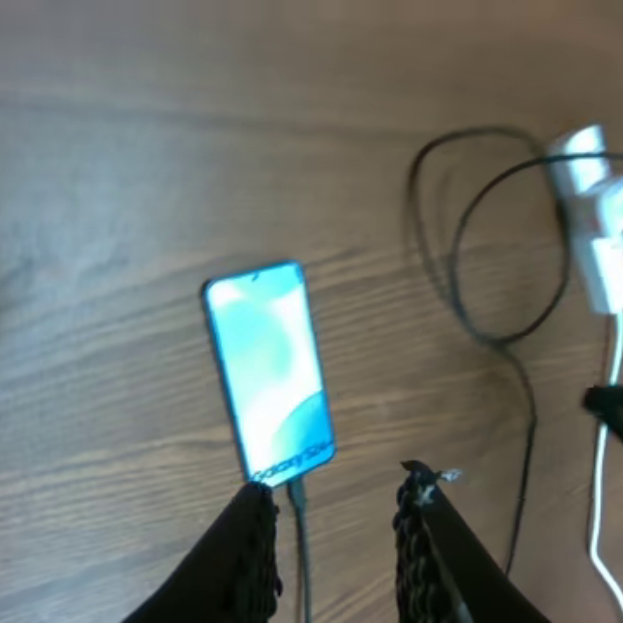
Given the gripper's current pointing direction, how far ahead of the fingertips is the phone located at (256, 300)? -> About 0.281 metres
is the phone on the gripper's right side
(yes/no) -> No
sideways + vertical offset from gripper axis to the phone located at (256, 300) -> 0.042 metres to the left / 0.091 metres down
